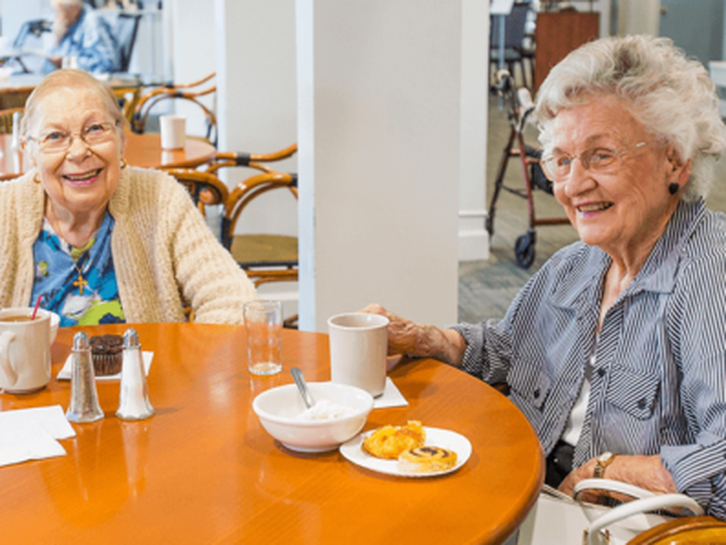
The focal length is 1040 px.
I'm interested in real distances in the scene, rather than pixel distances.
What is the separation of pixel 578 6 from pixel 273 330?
1257cm

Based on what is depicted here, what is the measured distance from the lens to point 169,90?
565 centimetres

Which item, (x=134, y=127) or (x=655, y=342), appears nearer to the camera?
(x=655, y=342)

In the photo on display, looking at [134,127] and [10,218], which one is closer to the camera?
[10,218]

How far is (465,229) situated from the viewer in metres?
5.36

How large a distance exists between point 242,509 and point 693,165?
0.89 meters

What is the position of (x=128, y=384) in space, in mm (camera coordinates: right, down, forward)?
(-314, 151, 1384)

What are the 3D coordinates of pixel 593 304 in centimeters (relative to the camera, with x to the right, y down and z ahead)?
(37, 5, 169)

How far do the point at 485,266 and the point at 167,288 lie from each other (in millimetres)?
3314

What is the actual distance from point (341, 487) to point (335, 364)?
1.04 feet

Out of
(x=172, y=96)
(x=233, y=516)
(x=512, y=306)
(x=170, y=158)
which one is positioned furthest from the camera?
(x=172, y=96)

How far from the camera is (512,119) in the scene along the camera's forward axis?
16.8 ft

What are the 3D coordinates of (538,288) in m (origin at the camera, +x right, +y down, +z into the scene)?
(0.31, 0.03, 1.84)

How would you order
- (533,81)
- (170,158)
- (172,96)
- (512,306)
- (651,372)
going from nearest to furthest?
(651,372), (512,306), (170,158), (172,96), (533,81)

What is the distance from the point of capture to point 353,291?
2696mm

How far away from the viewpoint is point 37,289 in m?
2.04

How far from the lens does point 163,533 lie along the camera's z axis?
1.06 m

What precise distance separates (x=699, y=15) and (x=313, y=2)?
10443 mm

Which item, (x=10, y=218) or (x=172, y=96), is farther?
(x=172, y=96)

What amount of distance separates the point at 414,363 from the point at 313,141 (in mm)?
1014

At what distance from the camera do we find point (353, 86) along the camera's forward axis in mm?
2530

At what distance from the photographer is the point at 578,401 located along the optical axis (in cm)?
168

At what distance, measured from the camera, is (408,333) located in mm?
1668
